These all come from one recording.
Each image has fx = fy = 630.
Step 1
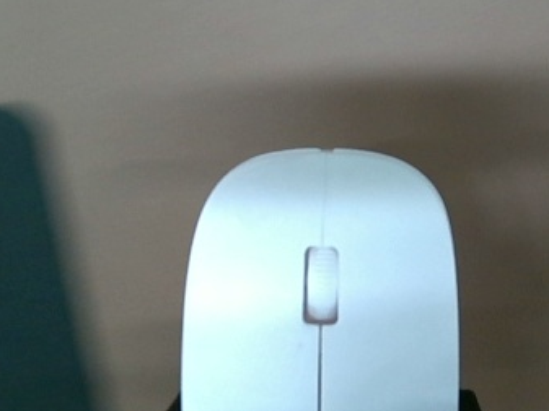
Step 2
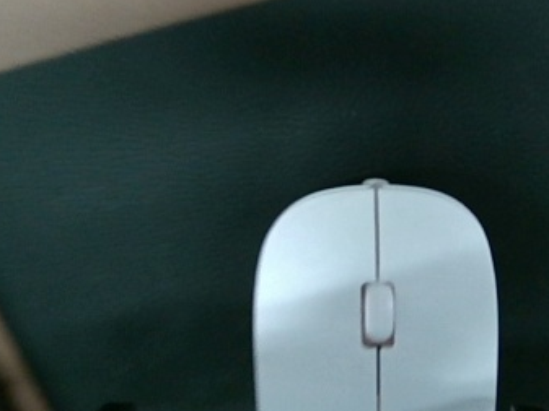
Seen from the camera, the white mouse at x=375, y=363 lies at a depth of 5.9 inches.
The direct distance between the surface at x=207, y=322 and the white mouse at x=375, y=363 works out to 1.8 inches.
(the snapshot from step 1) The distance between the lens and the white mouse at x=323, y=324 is 5.1 inches.
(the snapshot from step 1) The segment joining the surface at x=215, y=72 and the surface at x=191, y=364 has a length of 3.8 inches.
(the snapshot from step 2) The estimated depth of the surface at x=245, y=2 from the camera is 5.4 inches.
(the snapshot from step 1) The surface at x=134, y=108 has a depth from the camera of 8.1 inches.
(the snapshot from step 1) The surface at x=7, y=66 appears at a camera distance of 8.3 inches.
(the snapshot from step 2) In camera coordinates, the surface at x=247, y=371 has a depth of 6.9 inches.
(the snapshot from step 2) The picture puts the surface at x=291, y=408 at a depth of 6.1 inches.
